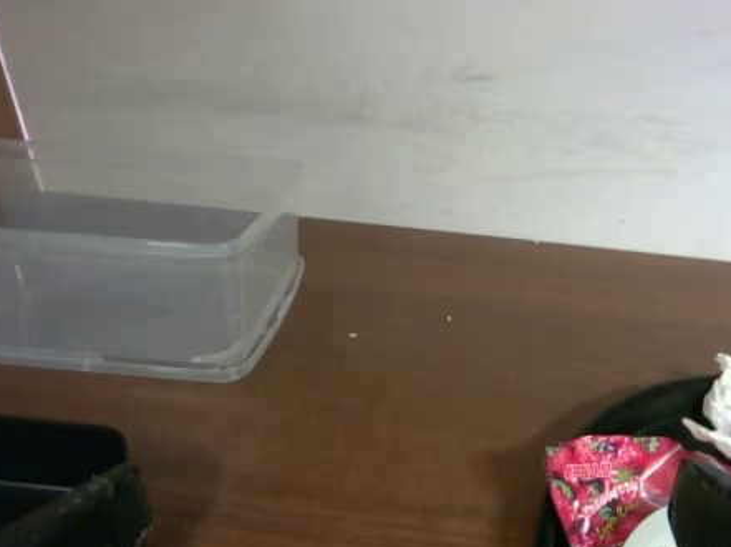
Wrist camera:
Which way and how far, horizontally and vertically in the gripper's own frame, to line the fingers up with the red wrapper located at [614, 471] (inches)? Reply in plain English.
The sideways and vertical offset from the gripper's axis to the red wrapper located at [614, 471] is 4.4 inches to the right and 5.7 inches down.
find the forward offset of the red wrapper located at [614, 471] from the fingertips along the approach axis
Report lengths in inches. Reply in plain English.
The fingertips would draw even with the red wrapper located at [614, 471] after a forward move of 6.2 inches.
